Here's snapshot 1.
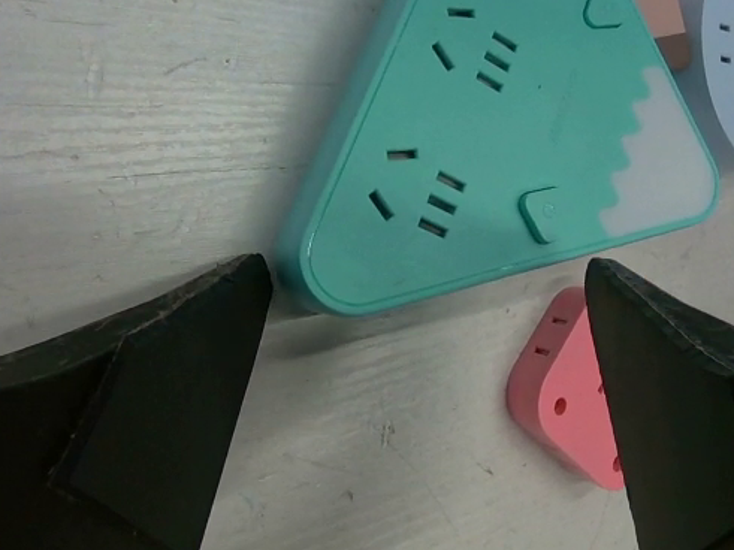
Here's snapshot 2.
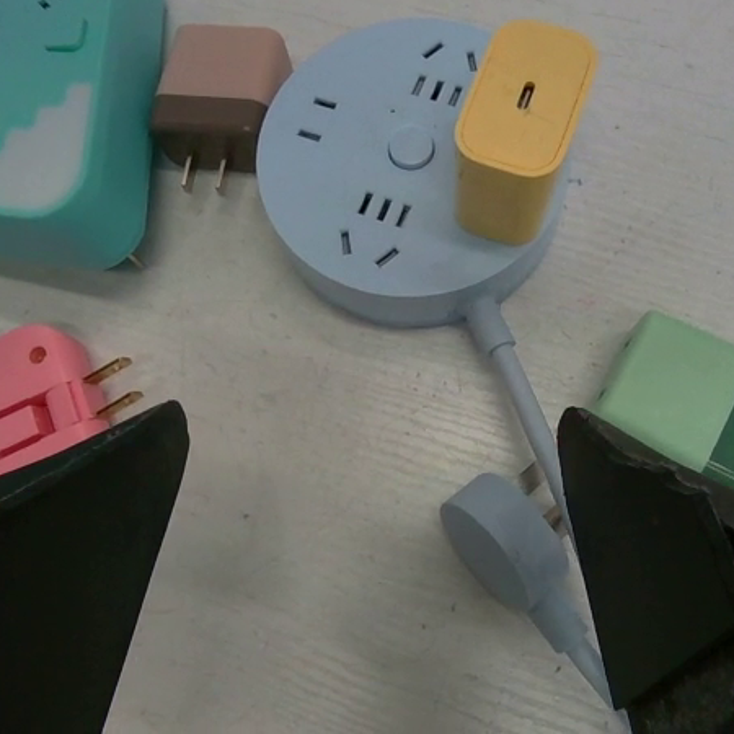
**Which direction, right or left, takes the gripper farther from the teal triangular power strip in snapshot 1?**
Left.

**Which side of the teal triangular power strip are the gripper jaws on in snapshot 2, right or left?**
Right.

